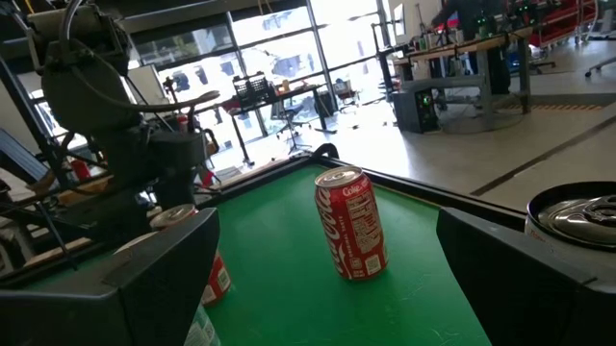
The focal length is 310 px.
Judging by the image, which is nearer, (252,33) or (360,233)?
(360,233)

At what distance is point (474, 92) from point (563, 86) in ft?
2.97

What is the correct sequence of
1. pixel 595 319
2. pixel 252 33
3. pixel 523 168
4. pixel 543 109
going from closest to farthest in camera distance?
pixel 595 319
pixel 523 168
pixel 543 109
pixel 252 33

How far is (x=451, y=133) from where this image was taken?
3.08 meters

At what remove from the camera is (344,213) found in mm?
310

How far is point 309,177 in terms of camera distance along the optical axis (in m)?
0.70

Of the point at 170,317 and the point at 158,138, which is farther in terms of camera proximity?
the point at 158,138

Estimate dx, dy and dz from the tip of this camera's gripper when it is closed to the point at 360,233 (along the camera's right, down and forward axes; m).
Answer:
(0.042, 0.042, 0.211)

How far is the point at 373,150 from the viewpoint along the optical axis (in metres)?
3.19

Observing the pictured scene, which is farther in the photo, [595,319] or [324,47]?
[324,47]

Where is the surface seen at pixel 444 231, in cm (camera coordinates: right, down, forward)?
(4.9, 2.1, 11.3)

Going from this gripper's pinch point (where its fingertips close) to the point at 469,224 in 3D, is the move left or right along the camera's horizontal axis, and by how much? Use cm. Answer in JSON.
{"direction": "right", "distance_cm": 4.1}

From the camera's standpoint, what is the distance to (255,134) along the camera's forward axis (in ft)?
14.12

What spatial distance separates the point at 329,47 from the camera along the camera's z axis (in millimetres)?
4545

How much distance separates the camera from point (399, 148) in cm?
304.8

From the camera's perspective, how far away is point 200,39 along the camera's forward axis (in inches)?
162.32

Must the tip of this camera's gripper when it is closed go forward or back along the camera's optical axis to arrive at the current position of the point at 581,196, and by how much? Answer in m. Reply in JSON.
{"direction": "forward", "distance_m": 0.097}

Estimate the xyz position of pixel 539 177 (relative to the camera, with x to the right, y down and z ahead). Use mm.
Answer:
(1440, 21, 1930)

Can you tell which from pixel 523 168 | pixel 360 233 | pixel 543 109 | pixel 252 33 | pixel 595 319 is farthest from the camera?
pixel 252 33

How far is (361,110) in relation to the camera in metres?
4.66

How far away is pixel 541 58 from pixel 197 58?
4.64 metres

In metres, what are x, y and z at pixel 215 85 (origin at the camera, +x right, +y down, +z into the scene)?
(-1.261, -1.196, 4.179)

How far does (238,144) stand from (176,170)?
376.4 cm

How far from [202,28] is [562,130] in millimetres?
4122

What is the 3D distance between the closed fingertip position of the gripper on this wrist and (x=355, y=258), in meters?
0.23

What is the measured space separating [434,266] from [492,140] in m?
2.77

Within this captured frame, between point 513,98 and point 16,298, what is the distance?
12.758ft
